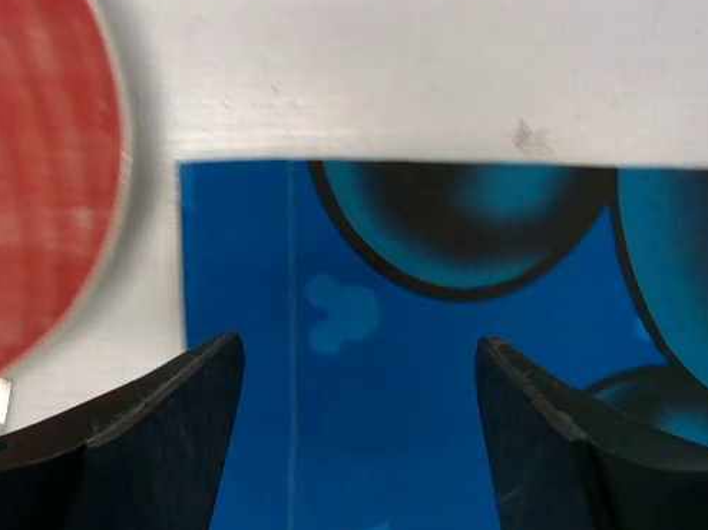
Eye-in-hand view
Query: Range to the point at (290, 345), in cm? Leave out the unit.
Result: 24
Query: What distance is the point at (399, 98) from the camera at, in cm? Leave out the unit.
Result: 24
Query: Calculate the distance from the point at (135, 307) to the point at (290, 345). Give it in cm. Leave out the unit.
Result: 7
Query: how far apart the point at (324, 499) and the point at (399, 98)
Give it in cm. Leave out the unit.
Result: 18
